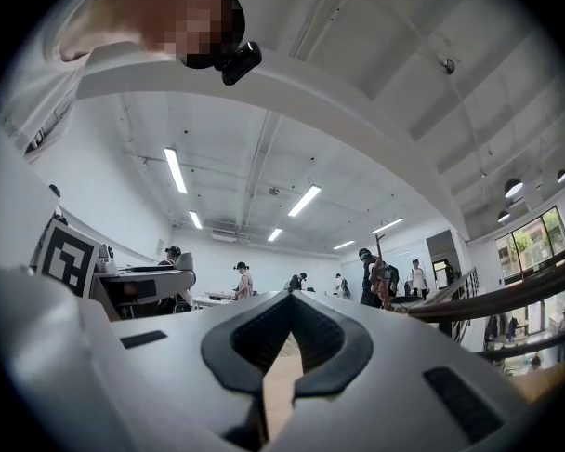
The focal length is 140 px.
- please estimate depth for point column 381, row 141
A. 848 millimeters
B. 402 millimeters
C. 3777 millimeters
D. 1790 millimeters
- A
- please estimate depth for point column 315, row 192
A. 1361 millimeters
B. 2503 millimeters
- B
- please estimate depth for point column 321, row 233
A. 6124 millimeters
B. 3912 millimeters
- A
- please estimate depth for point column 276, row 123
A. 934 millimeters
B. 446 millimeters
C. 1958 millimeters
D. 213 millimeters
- C
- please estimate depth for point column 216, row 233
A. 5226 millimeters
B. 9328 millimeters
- A
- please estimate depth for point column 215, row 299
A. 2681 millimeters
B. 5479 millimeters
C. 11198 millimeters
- A
